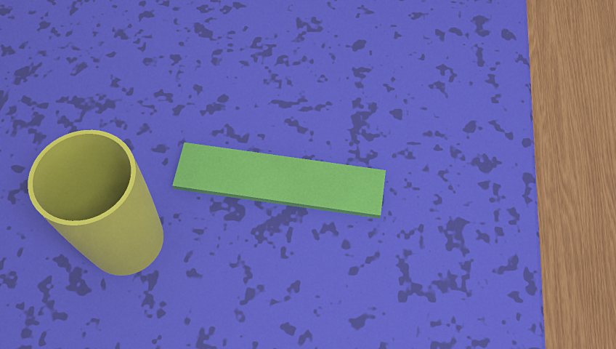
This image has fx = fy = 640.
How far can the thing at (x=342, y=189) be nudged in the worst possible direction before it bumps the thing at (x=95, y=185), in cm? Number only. 1.3
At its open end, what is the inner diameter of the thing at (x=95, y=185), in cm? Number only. 3.0
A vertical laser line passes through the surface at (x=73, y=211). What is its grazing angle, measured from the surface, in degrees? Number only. 3
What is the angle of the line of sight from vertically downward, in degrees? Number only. 27
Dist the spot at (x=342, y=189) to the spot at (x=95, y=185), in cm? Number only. 9.4
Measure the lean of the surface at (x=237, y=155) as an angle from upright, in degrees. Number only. 90
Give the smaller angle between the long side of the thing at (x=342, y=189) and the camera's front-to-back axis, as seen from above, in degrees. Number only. 82
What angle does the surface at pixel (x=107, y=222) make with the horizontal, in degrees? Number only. 90
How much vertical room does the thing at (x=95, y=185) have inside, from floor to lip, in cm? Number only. 5.1
